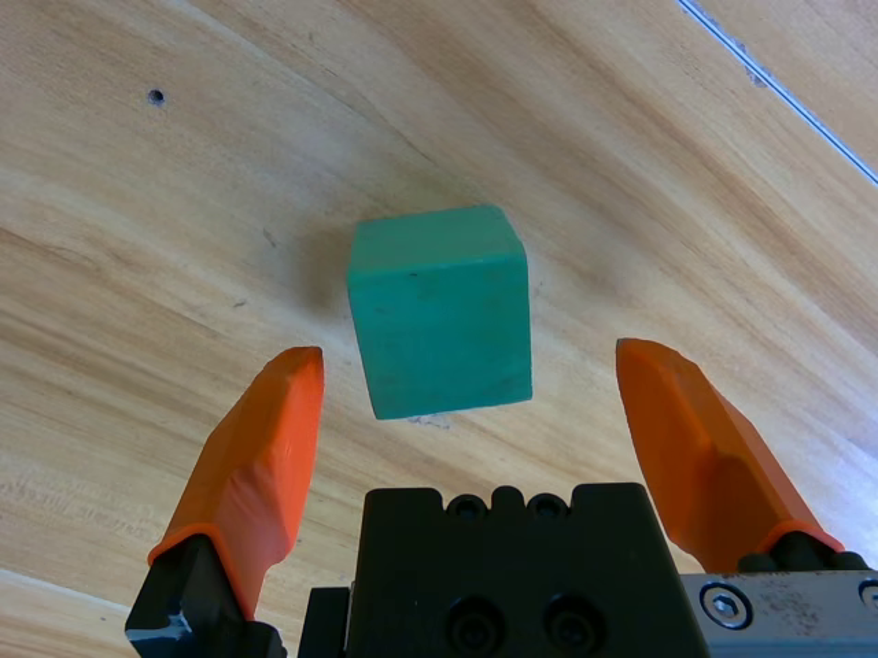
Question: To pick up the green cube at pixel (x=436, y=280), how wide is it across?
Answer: ~39 mm

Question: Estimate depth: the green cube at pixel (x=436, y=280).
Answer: ~119 mm

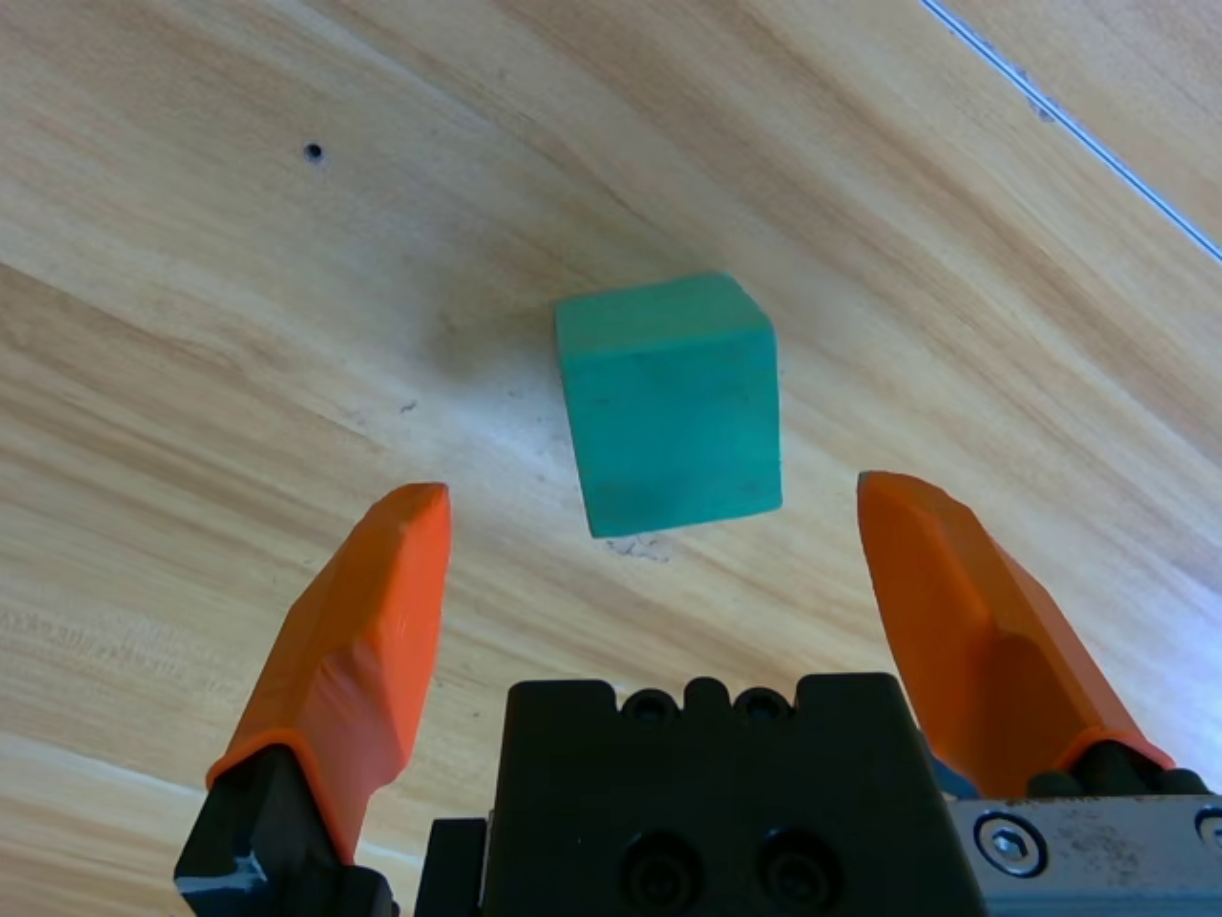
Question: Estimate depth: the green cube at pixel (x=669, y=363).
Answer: ~138 mm

